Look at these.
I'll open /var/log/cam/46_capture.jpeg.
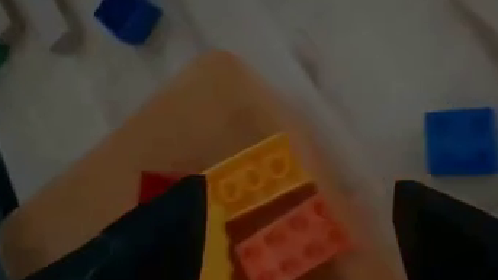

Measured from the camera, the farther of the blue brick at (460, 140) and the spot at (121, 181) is the spot at (121, 181).
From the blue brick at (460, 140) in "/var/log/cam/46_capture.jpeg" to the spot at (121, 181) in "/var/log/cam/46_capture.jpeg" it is 7.9 inches.
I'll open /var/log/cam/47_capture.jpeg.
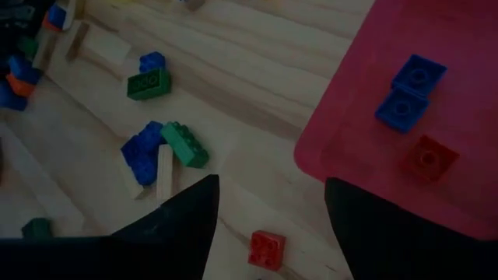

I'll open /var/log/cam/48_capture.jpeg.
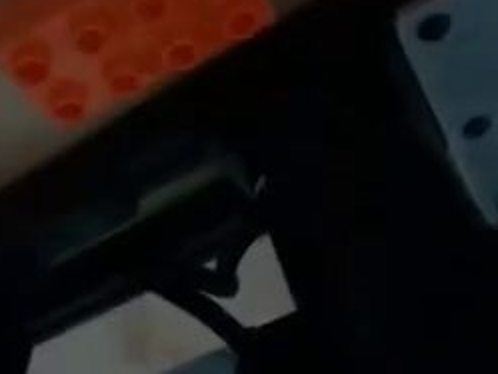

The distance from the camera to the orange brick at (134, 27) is 5.8 inches.
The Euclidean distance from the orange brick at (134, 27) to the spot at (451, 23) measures 3.6 inches.
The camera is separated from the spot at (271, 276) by 12.7 inches.
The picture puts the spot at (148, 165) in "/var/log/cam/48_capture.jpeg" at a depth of 8.4 inches.
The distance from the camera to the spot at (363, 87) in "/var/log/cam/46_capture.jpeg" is 10.5 inches.
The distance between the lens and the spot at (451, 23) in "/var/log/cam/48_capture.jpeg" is 7.5 inches.
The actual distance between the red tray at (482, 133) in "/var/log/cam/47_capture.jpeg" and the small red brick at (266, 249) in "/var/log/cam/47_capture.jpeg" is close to 8.9 inches.
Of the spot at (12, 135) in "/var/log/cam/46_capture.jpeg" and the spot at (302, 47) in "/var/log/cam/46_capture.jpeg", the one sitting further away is the spot at (12, 135) in "/var/log/cam/46_capture.jpeg".
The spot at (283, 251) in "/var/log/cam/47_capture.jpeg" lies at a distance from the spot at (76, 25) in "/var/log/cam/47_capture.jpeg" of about 21.4 inches.
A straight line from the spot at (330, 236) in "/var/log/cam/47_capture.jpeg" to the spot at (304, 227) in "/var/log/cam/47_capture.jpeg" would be 1.1 inches long.
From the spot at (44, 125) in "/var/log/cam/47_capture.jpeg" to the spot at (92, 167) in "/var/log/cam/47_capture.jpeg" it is 7.0 inches.
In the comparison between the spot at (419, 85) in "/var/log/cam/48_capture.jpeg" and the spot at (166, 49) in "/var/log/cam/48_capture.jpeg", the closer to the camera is the spot at (166, 49) in "/var/log/cam/48_capture.jpeg".
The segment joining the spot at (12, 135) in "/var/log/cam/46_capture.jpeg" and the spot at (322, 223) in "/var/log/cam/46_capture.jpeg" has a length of 10.6 inches.
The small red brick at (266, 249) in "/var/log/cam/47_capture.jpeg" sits 10.2 inches from the camera.
